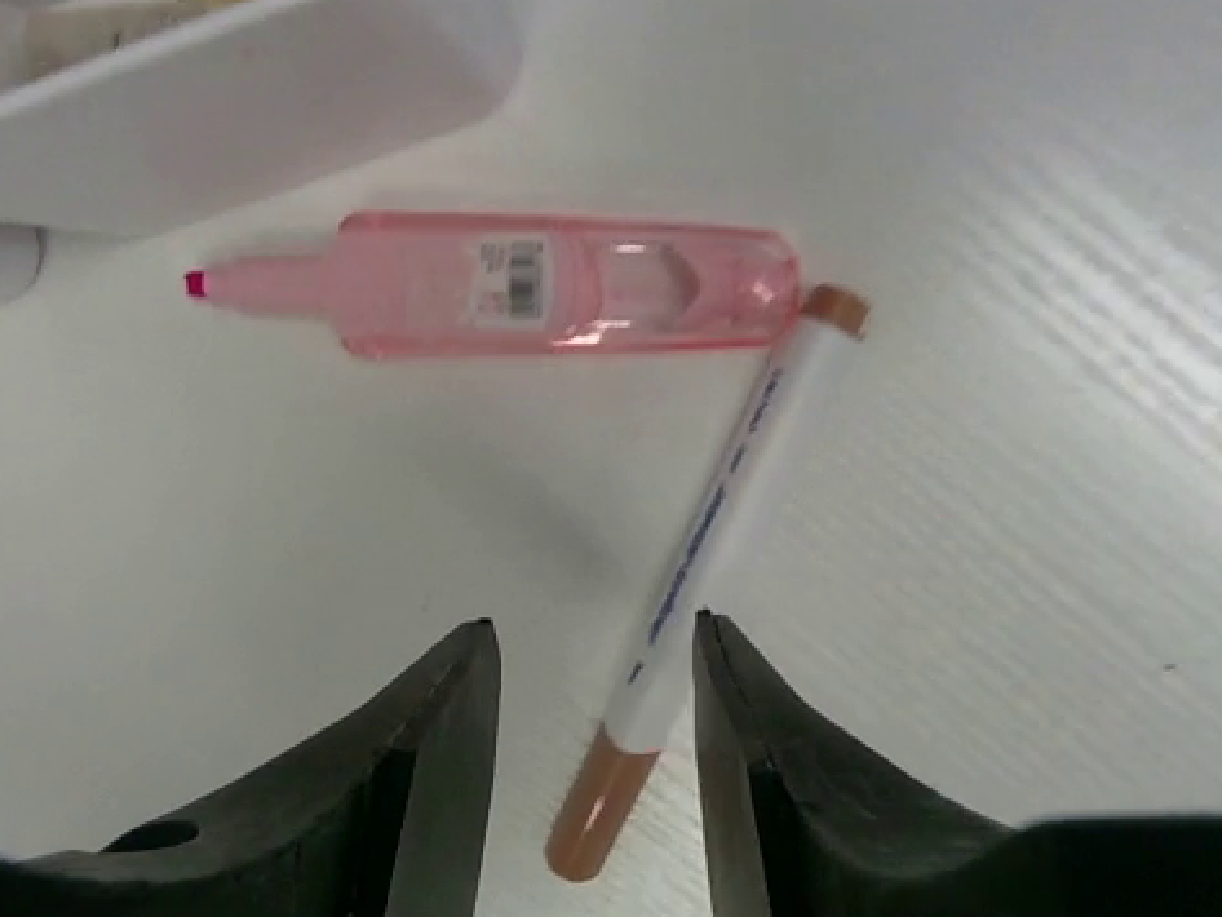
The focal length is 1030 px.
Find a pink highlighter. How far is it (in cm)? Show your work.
Pixel: (409, 285)
Edge pixels: (189, 285), (799, 285)
Size in the image = 799 − 189 = 610 px
Actual size ≈ 11.5 cm
Depth = focal length × actual size ÷ size in the image = 1030 × 11.5 ÷ 610 = 19.4 cm
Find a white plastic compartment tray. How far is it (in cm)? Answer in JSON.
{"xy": [381, 52], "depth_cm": 14.5}
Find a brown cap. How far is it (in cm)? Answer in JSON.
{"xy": [611, 781], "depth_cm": 20.2}
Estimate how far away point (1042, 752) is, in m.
0.191
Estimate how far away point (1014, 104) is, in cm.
17.5
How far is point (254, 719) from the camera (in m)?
0.214
